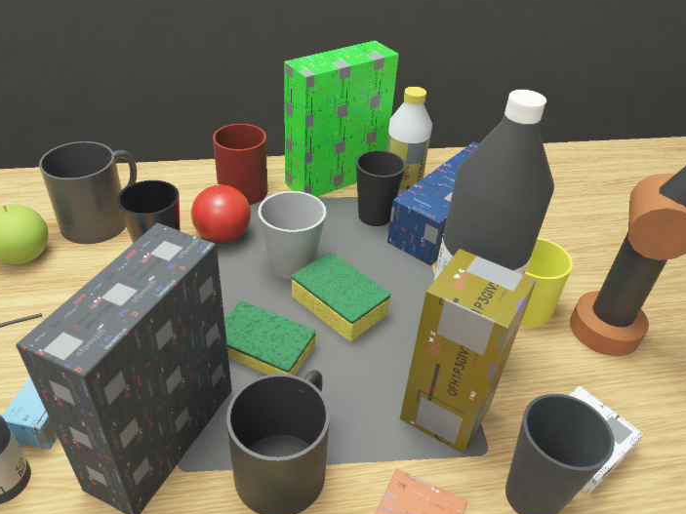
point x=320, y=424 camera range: 55.1 cm
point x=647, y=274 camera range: 64.9 cm
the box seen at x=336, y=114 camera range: 85.1 cm
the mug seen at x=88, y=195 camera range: 76.5 cm
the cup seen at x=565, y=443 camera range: 55.3 cm
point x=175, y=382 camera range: 51.9 cm
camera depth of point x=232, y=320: 68.8 cm
